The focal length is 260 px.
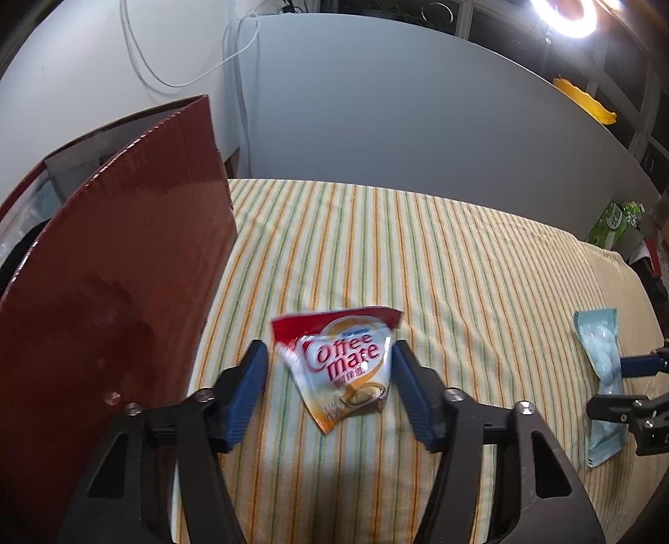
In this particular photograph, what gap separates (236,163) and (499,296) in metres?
0.606

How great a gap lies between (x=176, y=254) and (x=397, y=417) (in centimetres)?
12.4

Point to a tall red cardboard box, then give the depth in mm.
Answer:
(125, 250), 63 mm

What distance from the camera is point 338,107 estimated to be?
44.5 centimetres

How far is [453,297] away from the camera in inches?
5.78

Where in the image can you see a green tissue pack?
(610, 221)

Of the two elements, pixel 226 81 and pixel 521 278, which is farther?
pixel 226 81

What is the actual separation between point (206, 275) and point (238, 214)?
0.243 ft

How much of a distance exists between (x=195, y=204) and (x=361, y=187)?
146 millimetres

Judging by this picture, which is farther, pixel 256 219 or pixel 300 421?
pixel 256 219

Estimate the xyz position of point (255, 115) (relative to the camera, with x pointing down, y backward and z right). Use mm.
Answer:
(-359, -470, -167)

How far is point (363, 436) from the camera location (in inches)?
3.90

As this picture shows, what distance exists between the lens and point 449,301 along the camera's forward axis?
14.5 cm

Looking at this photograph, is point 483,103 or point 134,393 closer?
point 134,393

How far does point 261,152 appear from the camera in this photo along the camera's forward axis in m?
0.543

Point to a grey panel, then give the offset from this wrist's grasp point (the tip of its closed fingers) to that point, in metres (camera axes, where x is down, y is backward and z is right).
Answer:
(418, 125), offset (-0.357, -0.320, 0.185)

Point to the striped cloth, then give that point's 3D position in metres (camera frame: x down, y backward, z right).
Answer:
(418,250), at (-0.019, -0.169, 0.060)

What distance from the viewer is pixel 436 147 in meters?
0.482

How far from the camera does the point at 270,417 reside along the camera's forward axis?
10.3 centimetres

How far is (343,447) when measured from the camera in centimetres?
9.6

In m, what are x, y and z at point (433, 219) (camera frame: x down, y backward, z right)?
(-0.047, -0.191, 0.083)
